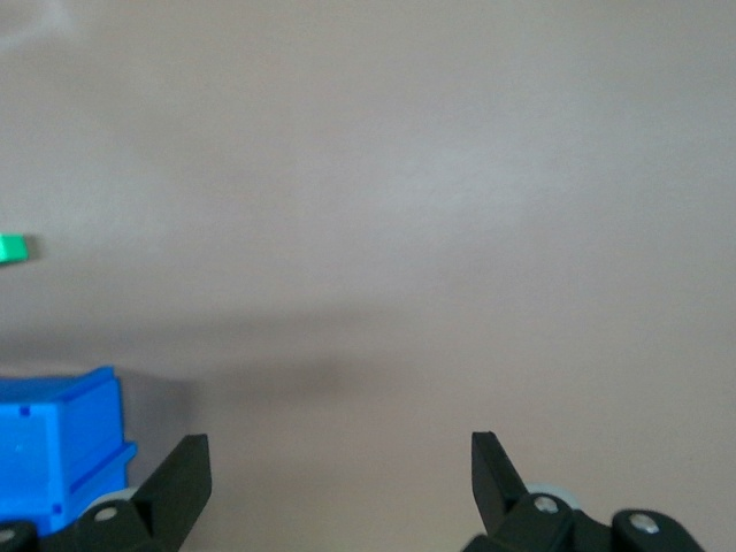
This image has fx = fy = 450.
**Checking: how far is the green cube @ (10, 246) from my camera right now? A rough figure will do.**
roughly 61 cm

**The surface at (220, 534) closer than 50 cm to the lens? Write 1 for yes and 0 for no.**
0

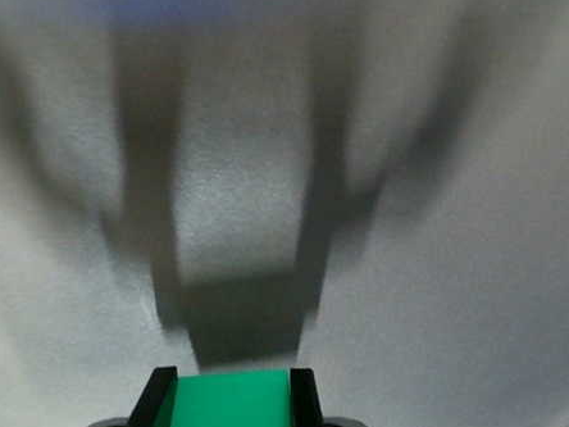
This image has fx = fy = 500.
**Checking: how far is the surface at (265, 398) from my camera right now? A rough figure will do.**
roughly 14 cm

**The surface at (1, 25) closer than 18 cm to the lens? Write 1 for yes and 0 for no.**
1

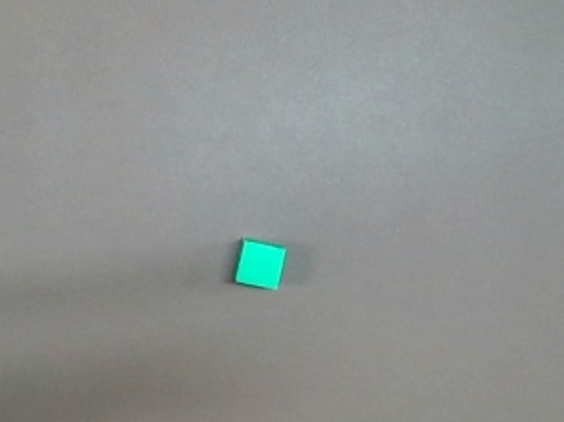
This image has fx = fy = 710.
**Checking: how far is the green cube @ (261, 265) from my camera right now? A rough figure will do.**
roughly 60 cm

**The surface at (522, 171) closer than 90 cm to the lens? Write 1 for yes and 0 for no.**
1

